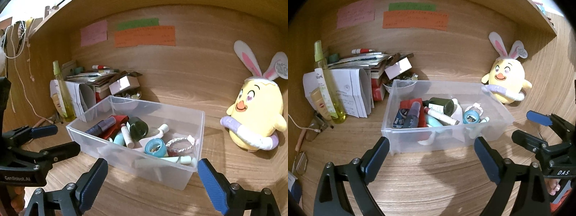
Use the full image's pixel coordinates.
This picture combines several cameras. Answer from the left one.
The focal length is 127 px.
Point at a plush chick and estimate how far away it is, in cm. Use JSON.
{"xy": [257, 118], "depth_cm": 18.8}
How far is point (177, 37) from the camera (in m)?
0.29
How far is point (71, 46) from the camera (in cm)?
40.3
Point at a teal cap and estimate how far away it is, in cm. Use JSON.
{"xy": [155, 147], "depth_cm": 24.8}
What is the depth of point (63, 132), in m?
0.33
